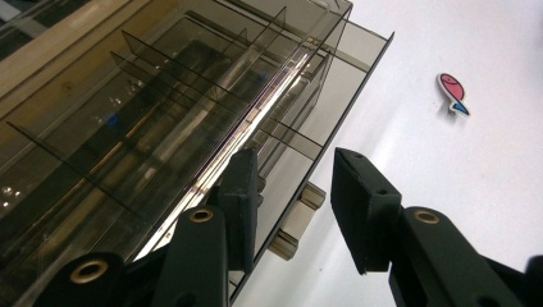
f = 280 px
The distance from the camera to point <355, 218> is 0.081 meters.
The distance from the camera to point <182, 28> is 0.223 meters.
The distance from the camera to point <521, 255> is 0.216 meters.
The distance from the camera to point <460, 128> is 0.256 meters.
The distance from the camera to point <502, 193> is 0.235 meters.
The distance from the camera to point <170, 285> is 0.049 meters.
